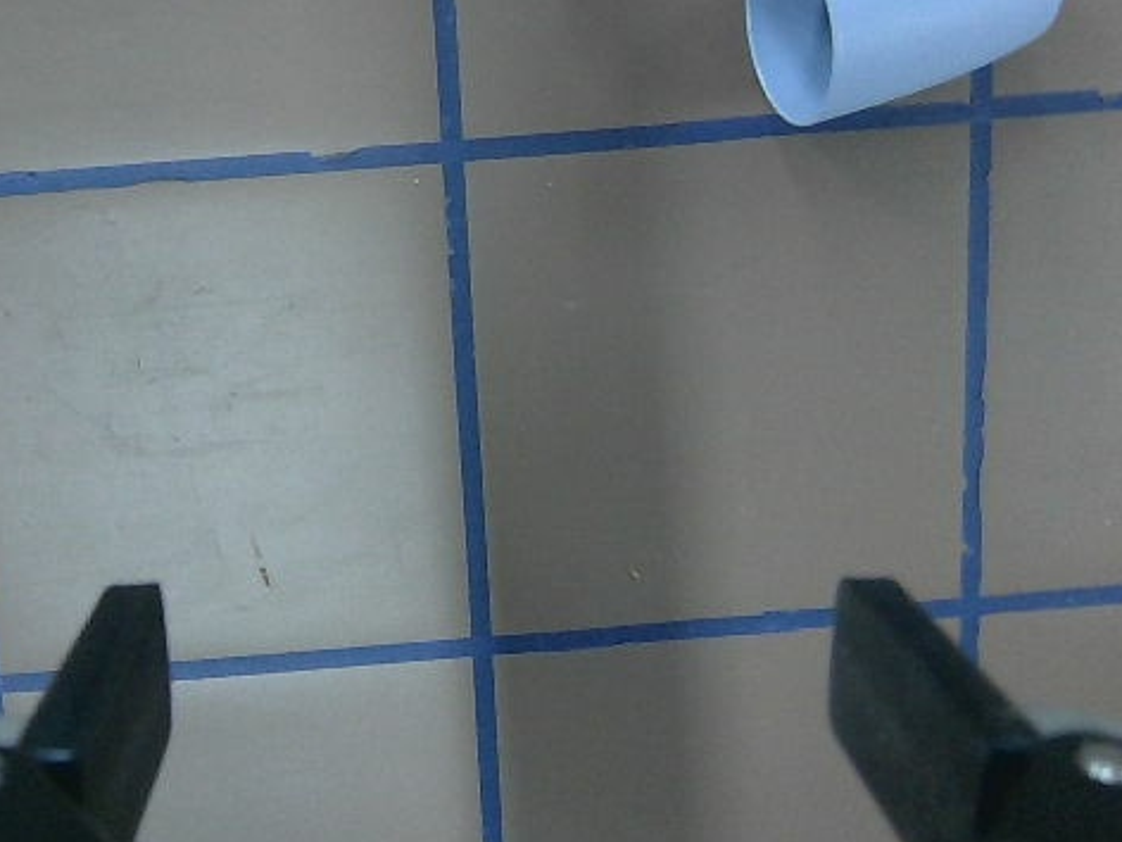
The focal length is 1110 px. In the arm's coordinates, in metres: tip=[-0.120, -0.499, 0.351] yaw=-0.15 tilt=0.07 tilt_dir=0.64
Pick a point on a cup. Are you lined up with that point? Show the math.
Cup: pixel (883, 8)
Spot straight below the gripper: (422, 296)
Gap right in the picture ≈ 0.177 m
Gap up in the picture ≈ 0.117 m
Picture right, in the arm's axes = (cos(yaw), sin(yaw)) = (cos(-0.15), sin(-0.15)) = (0.989, -0.149)
Picture up, in the arm's axes = (-sin(yaw), cos(yaw)) = (0.149, 0.989)
Move = gap right × picture right + gap up × picture up = 0.177 × (0.989, -0.149) + 0.117 × (0.149, 0.989) = (0.192, 0.089) m
Target = tip + move = (-0.120, -0.499) + (0.192, 0.089) = (0.072, -0.410) m
Distance to move = √(0.192² + 0.089²) = 0.212 m
Lined up (within 0.02 m)? 0.212 ≥ 0.02, so no
